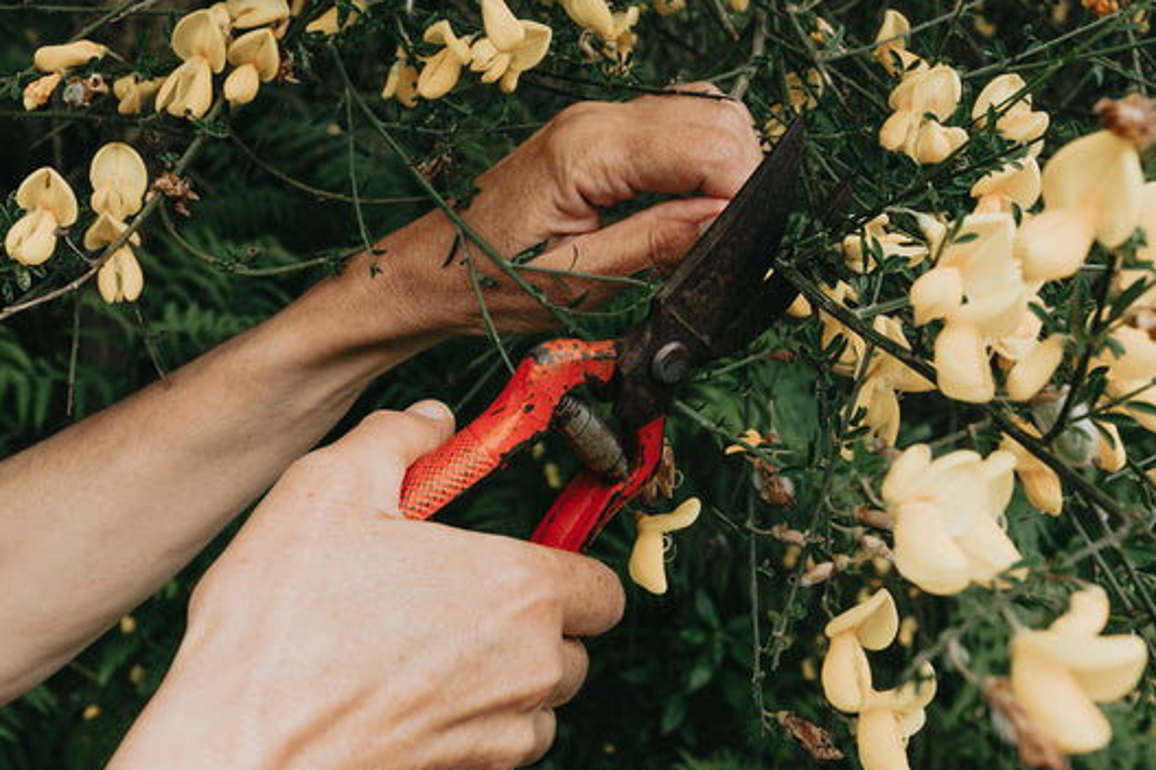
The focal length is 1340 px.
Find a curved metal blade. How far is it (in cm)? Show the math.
Location: (714, 289)
Edge pixels: (625, 427), (804, 136)
Size in pixels = sqrt((804 - 625)**2 + (427 - 136)**2) = 342 px
Real size ~ 10.4 cm
Distance from the camera = focal length * real size / size in pixels = 1340 * 10.4 / 342 = 40.7 cm
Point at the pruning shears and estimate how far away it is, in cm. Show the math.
Location: (627, 368)
Edge pixels: (412, 517), (802, 158)
Size in pixels = sqrt((802 - 412)**2 + (517 - 158)**2) = 530 px
Real size ~ 16.9 cm
Distance from the camera = focal length * real size / size in pixels = 1340 * 16.9 / 530 = 42.7 cm
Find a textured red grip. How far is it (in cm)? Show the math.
Location: (504, 423)
Edge pixels: (403, 510), (609, 340)
Size in pixels = sqrt((609 - 403)**2 + (510 - 340)**2) = 267 px
Real size ~ 8.6 cm
Distance from the camera = focal length * real size / size in pixels = 1340 * 8.6 / 267 = 43.2 cm
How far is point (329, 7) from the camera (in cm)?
44.6
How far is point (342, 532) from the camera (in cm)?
40.4
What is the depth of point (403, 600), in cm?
40.5
